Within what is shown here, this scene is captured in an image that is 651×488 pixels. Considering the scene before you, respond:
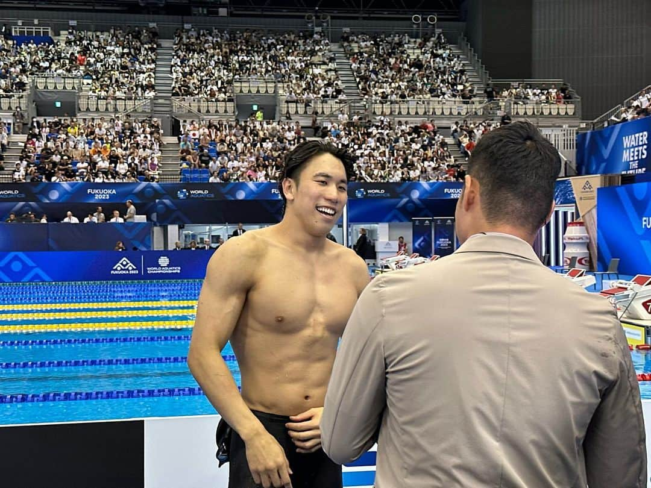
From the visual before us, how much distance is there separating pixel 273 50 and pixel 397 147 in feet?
31.2

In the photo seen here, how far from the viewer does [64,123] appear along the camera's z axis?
2152 cm

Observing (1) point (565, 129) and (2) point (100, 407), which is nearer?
(2) point (100, 407)

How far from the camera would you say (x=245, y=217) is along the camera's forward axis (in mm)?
19969

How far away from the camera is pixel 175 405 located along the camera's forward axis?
254 inches

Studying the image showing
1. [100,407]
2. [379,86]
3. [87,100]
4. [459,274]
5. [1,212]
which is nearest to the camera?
[459,274]

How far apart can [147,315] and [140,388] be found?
4.63m

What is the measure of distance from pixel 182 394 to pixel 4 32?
82.9 ft

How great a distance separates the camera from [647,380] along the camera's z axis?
7020 millimetres

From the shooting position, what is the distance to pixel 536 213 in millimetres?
1316

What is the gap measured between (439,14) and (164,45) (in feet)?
41.8

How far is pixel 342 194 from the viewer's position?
2230 millimetres

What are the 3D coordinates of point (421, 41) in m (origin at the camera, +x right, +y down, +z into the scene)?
(4.18, -8.81, 30.66)

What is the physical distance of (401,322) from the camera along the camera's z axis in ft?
3.96

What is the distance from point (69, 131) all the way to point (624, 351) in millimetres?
21672

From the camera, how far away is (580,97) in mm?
29438

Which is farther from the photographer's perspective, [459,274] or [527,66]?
[527,66]

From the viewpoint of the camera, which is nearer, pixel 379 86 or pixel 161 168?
pixel 161 168

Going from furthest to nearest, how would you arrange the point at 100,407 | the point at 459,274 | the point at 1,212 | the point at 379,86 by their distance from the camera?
the point at 379,86
the point at 1,212
the point at 100,407
the point at 459,274

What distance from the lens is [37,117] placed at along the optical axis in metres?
22.3

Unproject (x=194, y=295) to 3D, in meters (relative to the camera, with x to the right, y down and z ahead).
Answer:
(-2.65, 1.04, 14.24)

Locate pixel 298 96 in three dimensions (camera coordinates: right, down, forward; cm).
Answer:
(-96, -527, 2522)

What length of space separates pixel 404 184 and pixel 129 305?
9576 mm
